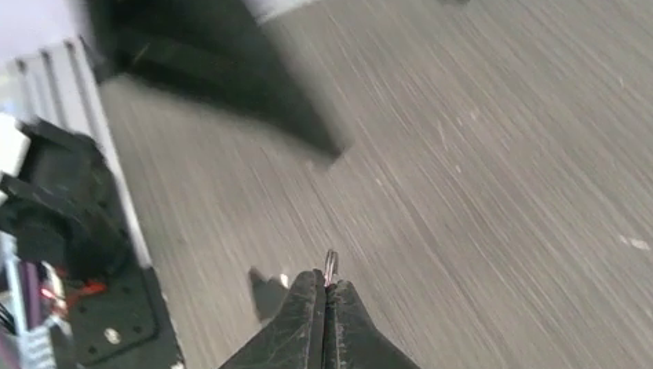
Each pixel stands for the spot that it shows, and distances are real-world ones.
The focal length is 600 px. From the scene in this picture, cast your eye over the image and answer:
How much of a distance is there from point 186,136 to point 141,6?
443mm

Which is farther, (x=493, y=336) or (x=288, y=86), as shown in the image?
(x=493, y=336)

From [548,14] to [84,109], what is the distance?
0.509 metres

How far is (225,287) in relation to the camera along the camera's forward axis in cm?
51.2

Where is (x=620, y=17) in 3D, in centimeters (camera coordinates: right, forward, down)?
(30.8, 62.5, -17.5)

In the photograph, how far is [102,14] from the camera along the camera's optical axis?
7.17 inches

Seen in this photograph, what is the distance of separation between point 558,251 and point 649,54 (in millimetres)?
248

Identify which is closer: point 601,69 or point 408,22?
point 601,69

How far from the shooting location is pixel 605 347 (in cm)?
43.7

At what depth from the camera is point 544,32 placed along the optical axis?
627mm

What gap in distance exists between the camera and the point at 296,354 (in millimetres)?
93

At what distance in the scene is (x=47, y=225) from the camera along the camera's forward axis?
43.0cm

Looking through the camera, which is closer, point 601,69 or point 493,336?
point 493,336

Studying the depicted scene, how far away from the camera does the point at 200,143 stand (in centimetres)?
60.8

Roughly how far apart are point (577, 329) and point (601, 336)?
0.017m

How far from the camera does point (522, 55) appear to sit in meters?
0.613

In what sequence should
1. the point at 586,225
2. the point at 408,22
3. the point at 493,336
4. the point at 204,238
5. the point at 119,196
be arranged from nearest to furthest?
the point at 493,336
the point at 586,225
the point at 204,238
the point at 119,196
the point at 408,22

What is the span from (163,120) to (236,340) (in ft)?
0.872

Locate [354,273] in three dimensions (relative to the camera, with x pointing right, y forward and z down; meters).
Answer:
(0.024, 0.502, 0.076)

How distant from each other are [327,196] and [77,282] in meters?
0.230

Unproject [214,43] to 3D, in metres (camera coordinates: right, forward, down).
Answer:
(-0.034, 0.184, -0.043)

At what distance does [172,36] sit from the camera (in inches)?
7.47

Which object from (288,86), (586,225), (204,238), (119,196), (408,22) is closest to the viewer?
(288,86)
